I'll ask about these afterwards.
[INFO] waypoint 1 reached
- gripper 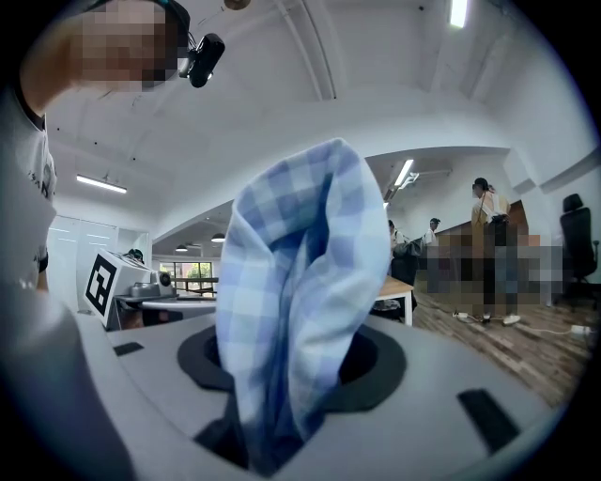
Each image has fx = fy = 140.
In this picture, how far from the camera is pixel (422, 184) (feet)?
Maybe 10.2 feet.
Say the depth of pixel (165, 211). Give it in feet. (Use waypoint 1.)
Its depth is about 8.9 feet.
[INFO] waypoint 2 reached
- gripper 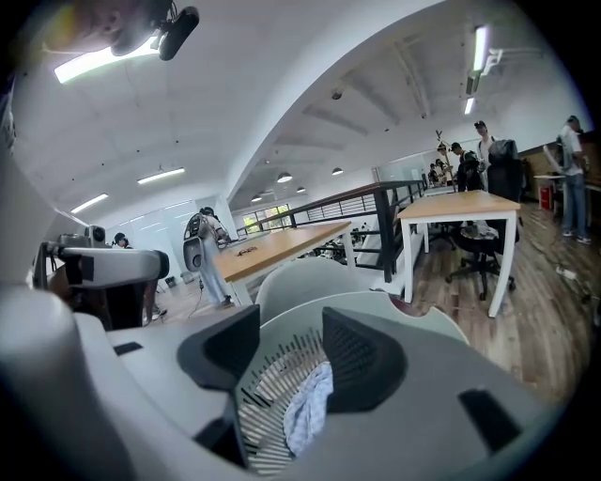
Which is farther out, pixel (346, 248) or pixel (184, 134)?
Pixel (184, 134) is further away.
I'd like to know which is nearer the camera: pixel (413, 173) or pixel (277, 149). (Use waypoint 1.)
Pixel (277, 149) is closest.
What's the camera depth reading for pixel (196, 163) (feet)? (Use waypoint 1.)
It's roughly 7.6 feet from the lens.
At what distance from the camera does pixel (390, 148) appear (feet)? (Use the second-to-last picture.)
Close to 3.8 feet.
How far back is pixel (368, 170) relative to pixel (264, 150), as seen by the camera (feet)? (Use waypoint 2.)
About 9.3 feet further away.
